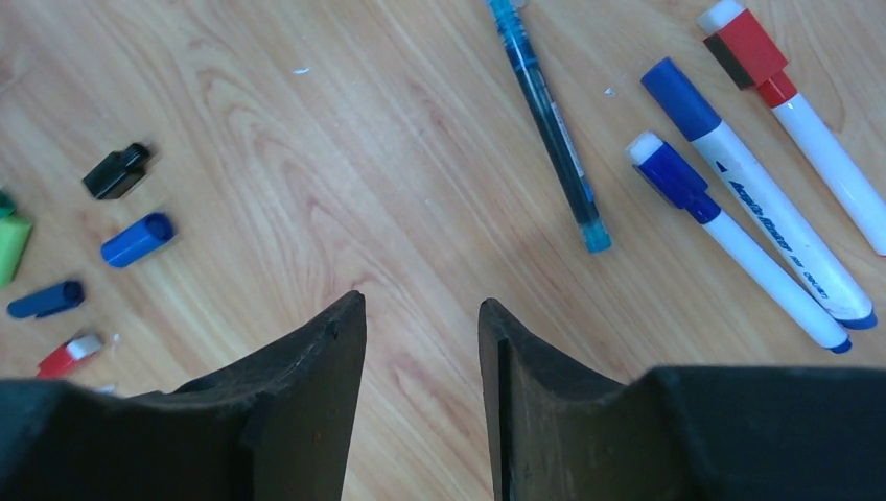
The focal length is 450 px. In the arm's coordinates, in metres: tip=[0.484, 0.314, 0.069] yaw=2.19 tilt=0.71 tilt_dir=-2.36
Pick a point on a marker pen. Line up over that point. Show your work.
Marker pen: at (832, 286)
Going straight down, the gripper lands at: (441, 270)
Error right in the image ≈ 0.145 m
Error up in the image ≈ 0.001 m
Image right, in the arm's axes = (cos(yaw), sin(yaw)) = (cos(2.19), sin(2.19)) = (-0.580, 0.814)
Image up, in the arm's axes = (-sin(yaw), cos(yaw)) = (-0.814, -0.580)
Move = error right × image right + error up × image up = 0.145 × (-0.580, 0.814) + 0.001 × (-0.814, -0.580) = (-0.085, 0.117) m
Goal = tip + move = (0.484, 0.314) + (-0.085, 0.117) = (0.399, 0.431) m
Distance to move = √((-0.085)² + 0.117²) = 0.145 m
Lined up to begin with (within 0.02 m)? 0.145 ≥ 0.02, so no
